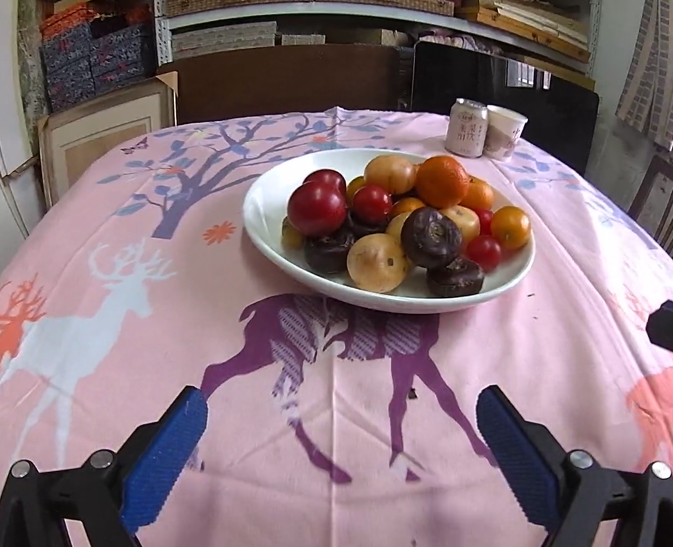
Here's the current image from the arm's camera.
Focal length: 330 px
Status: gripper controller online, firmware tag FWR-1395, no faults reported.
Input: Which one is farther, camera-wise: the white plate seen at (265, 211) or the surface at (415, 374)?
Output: white plate seen at (265, 211)
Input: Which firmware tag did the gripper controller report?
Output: The controller reported firmware tag FWR-1395.
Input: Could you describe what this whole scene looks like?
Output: A white dish of mixed round produce in red, orange, pale yellow and dark brown sits on a table with a pink cloth printed with deer and trees. A can and a cup stand behind it, and shelves with stacked items are in the background. Two gripper jaws with blue pads reach in from the bottom of the view.
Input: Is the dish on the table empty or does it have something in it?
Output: It is piled with fruit and other round produce.
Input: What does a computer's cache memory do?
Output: It keeps frequently used data close to the processor so it can be reached faster.
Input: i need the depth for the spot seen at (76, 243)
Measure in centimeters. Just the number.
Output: 27.9
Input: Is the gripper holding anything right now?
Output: No, its jaws are apart with nothing between them but a view of the tablecloth.
